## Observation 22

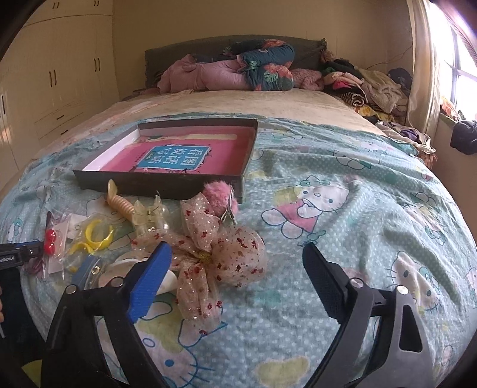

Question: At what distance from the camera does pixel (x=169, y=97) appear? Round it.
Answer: 105 cm.

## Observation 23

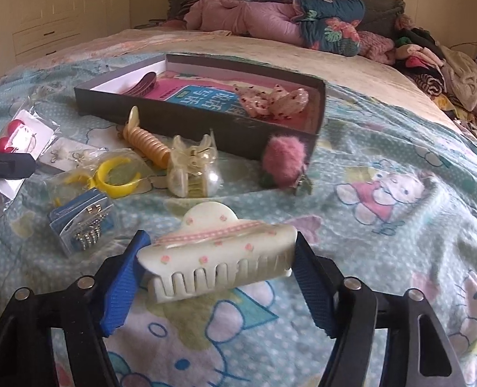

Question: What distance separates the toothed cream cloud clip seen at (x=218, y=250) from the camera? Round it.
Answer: Somewhere near 10 cm.

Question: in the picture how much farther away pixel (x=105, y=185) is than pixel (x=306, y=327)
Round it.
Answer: By about 4 cm.

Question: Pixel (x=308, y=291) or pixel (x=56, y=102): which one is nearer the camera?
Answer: Pixel (x=308, y=291) is the nearer one.

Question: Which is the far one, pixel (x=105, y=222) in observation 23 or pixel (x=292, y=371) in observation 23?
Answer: I think pixel (x=105, y=222) in observation 23.

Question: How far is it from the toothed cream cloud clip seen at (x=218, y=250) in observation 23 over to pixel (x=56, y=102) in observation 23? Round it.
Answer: Around 36 cm.

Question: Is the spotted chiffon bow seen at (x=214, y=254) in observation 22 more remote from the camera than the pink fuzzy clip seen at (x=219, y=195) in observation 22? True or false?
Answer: False.

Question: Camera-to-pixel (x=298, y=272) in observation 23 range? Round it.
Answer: It's roughly 10 cm from the lens.

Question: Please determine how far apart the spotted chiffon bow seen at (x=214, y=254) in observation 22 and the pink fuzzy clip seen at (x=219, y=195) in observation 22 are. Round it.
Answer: That's roughly 5 cm.

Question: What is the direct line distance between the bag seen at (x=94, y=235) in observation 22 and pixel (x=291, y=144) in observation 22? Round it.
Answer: Close to 34 cm.

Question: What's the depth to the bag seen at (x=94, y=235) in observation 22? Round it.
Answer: 15 cm from the camera.

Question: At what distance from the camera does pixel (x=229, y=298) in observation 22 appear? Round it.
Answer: The camera is 13 cm from pixel (x=229, y=298) in observation 22.

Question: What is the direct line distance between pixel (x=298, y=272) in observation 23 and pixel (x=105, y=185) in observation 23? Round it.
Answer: Around 14 cm, point to point.

